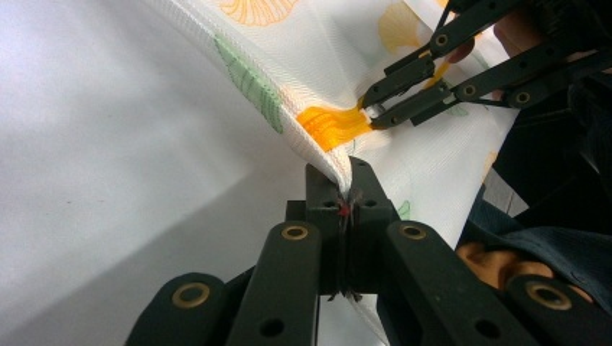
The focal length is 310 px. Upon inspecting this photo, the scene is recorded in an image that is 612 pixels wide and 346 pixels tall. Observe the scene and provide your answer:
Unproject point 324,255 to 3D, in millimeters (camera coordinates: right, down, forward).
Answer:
(5, 21, 81)

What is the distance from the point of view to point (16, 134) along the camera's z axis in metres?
0.104

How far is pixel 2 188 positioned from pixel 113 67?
0.059m

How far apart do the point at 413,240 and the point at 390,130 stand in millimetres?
146

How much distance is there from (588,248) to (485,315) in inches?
17.66

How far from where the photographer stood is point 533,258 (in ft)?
1.221

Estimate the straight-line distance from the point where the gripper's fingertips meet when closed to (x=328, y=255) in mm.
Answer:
36

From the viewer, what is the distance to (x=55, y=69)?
0.376ft

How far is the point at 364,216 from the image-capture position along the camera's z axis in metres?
0.078

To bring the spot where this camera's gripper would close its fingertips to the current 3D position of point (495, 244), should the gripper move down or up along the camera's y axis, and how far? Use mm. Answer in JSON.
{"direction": "down", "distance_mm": 84}

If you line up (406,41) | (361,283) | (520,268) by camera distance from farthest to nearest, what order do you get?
1. (520,268)
2. (406,41)
3. (361,283)

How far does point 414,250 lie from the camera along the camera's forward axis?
0.210ft

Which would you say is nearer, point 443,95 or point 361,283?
point 361,283

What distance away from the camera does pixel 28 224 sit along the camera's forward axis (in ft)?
0.330

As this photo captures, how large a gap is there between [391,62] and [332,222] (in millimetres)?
184

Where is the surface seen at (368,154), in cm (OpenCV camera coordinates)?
(3.6, -1.1, 18.0)

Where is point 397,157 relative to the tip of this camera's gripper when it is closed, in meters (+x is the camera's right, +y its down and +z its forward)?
(0.047, -0.017, 0.079)

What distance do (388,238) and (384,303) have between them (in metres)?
0.017

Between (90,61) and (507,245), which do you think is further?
(507,245)

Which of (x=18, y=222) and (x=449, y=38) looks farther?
(x=449, y=38)

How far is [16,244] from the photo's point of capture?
3.83 inches

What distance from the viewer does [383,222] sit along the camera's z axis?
0.258 feet

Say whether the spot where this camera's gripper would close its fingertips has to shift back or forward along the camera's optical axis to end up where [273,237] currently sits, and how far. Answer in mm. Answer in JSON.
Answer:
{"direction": "back", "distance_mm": 43}

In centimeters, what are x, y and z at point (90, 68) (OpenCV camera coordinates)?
(-8.5, -4.1, 12.2)

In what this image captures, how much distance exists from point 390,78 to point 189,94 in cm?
11.9

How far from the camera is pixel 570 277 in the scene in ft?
1.131

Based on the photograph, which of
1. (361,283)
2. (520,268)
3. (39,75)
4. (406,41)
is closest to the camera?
(361,283)
